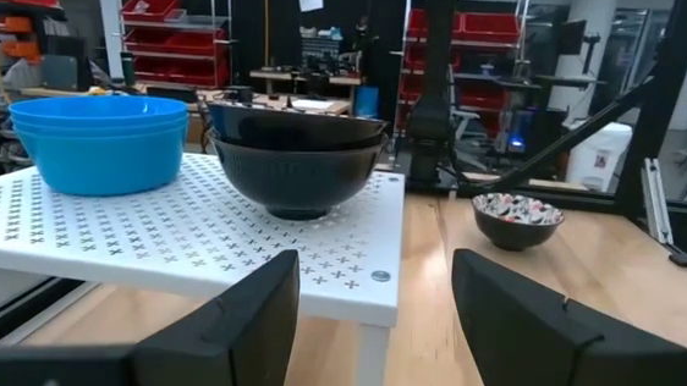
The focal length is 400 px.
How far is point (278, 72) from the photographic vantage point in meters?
4.85

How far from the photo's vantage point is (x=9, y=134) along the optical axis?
2605 millimetres

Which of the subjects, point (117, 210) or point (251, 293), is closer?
point (251, 293)

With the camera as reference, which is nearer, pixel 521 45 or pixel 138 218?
pixel 138 218

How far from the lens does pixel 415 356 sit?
0.34 meters

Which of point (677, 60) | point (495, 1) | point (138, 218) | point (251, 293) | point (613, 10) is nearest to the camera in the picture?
point (251, 293)

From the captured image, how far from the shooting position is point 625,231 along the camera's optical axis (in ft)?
2.10

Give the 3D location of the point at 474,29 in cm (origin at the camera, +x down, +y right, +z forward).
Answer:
(-187.1, 150.6, 456.1)

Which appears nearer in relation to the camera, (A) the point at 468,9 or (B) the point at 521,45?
(B) the point at 521,45

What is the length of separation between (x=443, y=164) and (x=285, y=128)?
0.59 metres

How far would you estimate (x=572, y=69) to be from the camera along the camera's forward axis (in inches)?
151.73

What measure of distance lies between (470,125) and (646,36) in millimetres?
1943

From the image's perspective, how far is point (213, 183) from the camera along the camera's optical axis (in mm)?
328

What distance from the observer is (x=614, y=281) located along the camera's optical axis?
1.594ft

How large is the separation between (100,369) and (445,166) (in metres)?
0.77

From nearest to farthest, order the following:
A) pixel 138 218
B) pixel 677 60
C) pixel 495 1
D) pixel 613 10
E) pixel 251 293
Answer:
pixel 251 293 < pixel 138 218 < pixel 677 60 < pixel 613 10 < pixel 495 1

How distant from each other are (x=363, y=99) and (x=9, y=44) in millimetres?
3249

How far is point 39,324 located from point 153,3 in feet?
16.65

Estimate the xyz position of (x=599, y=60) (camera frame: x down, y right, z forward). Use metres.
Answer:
(-1.394, 2.691, 4.155)

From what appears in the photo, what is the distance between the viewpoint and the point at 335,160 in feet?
0.74

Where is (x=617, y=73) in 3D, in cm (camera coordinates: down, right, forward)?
(-121.9, 280.7, 404.0)

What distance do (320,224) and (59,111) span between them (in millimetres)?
237

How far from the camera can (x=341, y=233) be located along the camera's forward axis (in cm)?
25.0
